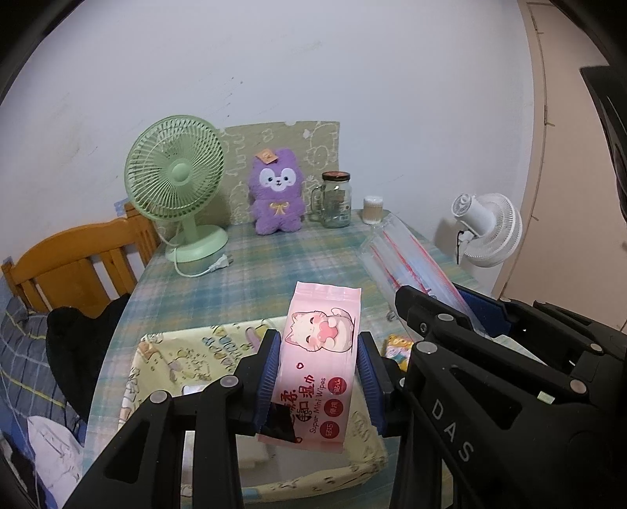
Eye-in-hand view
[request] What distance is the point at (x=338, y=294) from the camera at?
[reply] About 13.9 cm.
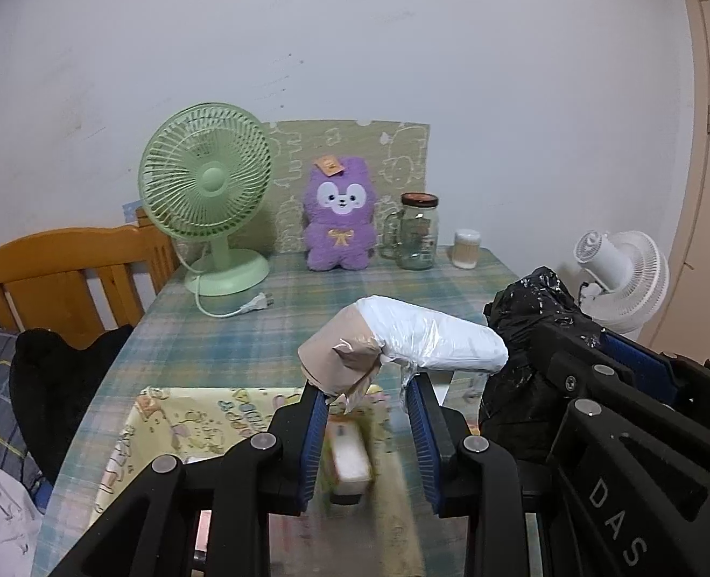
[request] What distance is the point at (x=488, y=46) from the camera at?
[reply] About 53.8 cm.
